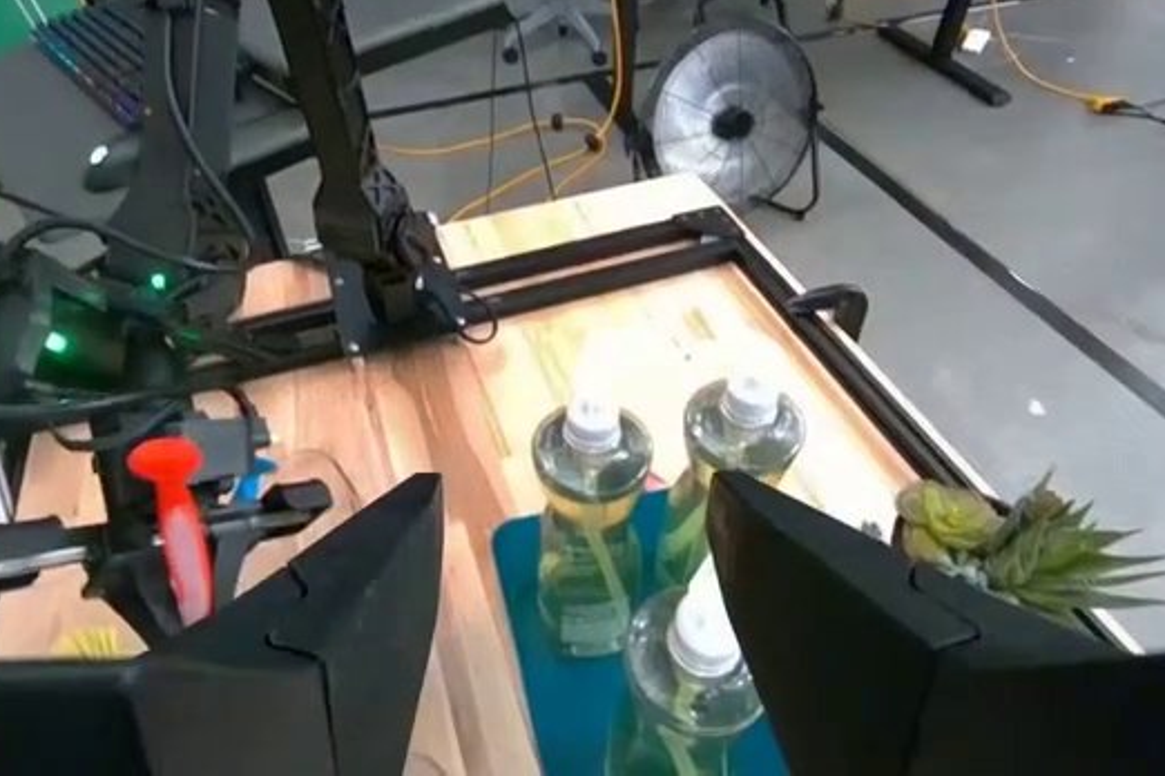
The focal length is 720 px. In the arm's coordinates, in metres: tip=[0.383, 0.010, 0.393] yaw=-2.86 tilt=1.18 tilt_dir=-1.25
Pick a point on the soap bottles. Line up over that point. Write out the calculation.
Soap bottles: pixel (588, 529)
Spot straight below the gripper: below the picture
Gap right in the picture: about 0.000 m
Gap up in the picture: about 0.157 m
Picture right, in the arm's axes = (cos(yaw), sin(yaw)) = (cos(-2.86), sin(-2.86)) = (-0.961, -0.278)
Picture up, in the arm's axes = (-sin(yaw), cos(yaw)) = (0.278, -0.961)
Move = gap right * picture right + gap up * picture up = 0.000 * (-0.961, -0.278) + 0.157 * (0.278, -0.961) = (0.044, -0.151) m
Goal = tip + move = (0.383, 0.010) + (0.044, -0.151) = (0.427, -0.141) m
Length of the move = sqrt(0.044^2 + (-0.151)^2) = 0.157 m
Lined up before the move (within 0.02 m)? 0.157 >= 0.02, so no
